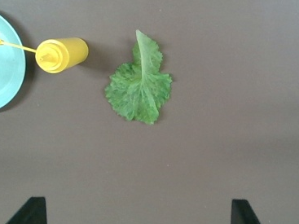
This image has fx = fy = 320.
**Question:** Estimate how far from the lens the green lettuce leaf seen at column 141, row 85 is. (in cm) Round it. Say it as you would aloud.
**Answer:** fifty-eight centimetres

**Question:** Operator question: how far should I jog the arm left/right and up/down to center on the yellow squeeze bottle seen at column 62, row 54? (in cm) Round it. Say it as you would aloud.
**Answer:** thirteen centimetres left / eight centimetres up

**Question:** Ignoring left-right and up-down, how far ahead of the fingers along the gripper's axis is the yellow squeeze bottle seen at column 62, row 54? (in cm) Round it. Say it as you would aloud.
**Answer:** twenty-nine centimetres

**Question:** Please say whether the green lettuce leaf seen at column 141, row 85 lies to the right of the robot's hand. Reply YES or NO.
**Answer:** NO

